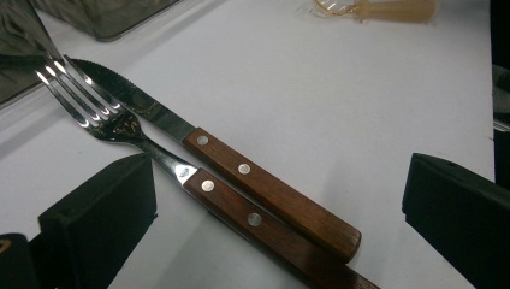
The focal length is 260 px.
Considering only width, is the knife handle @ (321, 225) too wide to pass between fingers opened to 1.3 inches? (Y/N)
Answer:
N
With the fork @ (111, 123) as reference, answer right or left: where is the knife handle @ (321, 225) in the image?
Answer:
right
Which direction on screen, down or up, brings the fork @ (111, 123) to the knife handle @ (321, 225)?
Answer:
down
